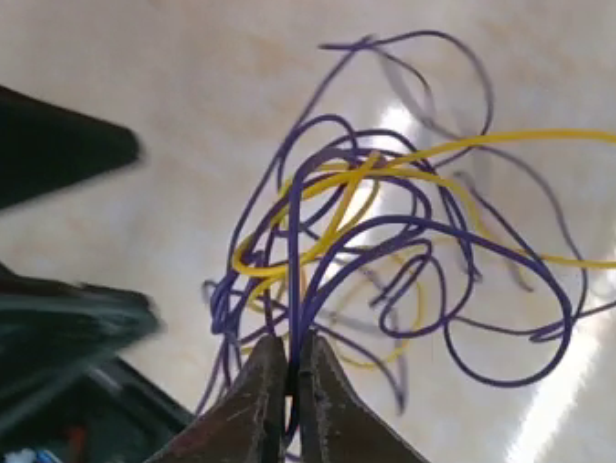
Which is at less depth: the surface at 560,381 or the surface at 106,264?
The surface at 560,381
Tell me the distance between the surface at 560,381 and the surface at 106,264.
33.4 cm
What's the z-distance of the surface at 212,269 from the camera?
48.7 cm
what is distance of the surface at 574,68 to the camera
36.8 cm
Report the depth value at the surface at 558,178.
37.2 cm
Find the distance between the surface at 192,403 and the camera.
49.6 cm
How far off is the surface at 222,419 from whoever took this picture?
9.6 cm
